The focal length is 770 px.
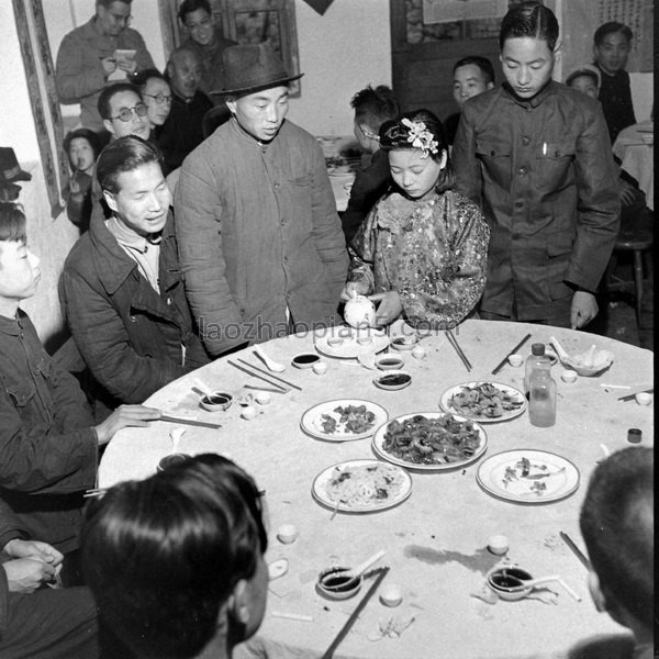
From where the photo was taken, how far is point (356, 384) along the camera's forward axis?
7.97 ft

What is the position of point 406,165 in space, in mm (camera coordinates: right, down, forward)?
(276, -585, 2729)

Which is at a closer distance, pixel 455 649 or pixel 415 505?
pixel 455 649

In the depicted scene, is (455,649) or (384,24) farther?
(384,24)

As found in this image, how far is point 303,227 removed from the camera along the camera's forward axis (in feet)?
10.3

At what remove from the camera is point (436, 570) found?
1.56 meters

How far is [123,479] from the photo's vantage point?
1922mm

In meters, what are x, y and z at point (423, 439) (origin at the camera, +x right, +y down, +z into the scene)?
(0.24, 0.29, 1.99)

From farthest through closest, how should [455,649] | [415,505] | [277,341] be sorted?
1. [277,341]
2. [415,505]
3. [455,649]

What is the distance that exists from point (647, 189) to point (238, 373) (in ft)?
12.0

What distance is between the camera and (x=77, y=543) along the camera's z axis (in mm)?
2354

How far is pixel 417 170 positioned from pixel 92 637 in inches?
71.5

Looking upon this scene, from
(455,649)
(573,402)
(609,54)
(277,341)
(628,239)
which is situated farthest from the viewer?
(609,54)

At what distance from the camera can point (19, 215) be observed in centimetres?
243

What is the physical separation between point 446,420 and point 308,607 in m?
0.74

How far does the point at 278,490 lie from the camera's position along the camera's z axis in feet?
6.16

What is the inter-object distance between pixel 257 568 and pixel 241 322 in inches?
69.9

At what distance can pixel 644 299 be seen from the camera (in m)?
4.98

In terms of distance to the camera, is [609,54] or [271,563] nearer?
[271,563]

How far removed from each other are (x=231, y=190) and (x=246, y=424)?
1.09 meters

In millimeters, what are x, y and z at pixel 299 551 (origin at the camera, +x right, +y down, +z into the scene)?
(-65, 479, 1651)

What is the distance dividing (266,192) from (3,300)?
1.10 meters

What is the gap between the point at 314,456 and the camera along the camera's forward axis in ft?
6.64
